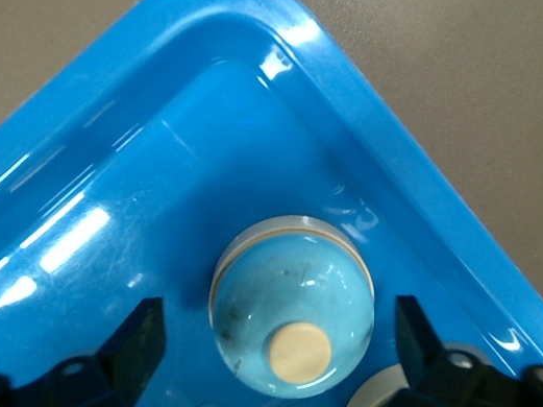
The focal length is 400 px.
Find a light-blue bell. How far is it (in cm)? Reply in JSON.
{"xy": [294, 309], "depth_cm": 12.7}
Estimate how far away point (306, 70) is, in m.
0.12
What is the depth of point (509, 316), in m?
0.14
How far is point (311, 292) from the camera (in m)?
0.13
